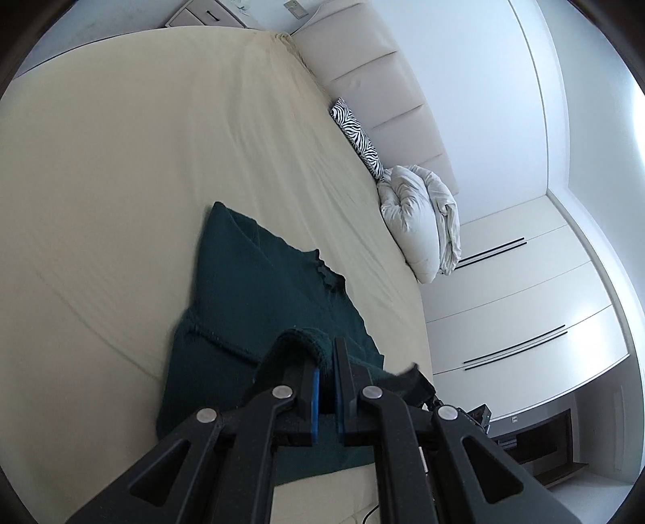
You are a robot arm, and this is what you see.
Input: need distance the dark green garment seen at (258, 282) to the point at (389, 321)
Measure in m.
Output: Estimated: 0.56 metres.
Input: nearer the camera? the dark green garment seen at (258, 282) or the headboard seen at (363, 81)
Output: The dark green garment is closer to the camera.
Input: What's the range from the camera to the point at (467, 233) in m?
Output: About 2.29 metres from the camera.
Input: Which is further into the scene, the point at (199, 373) or the point at (188, 221)?
Output: The point at (188, 221).
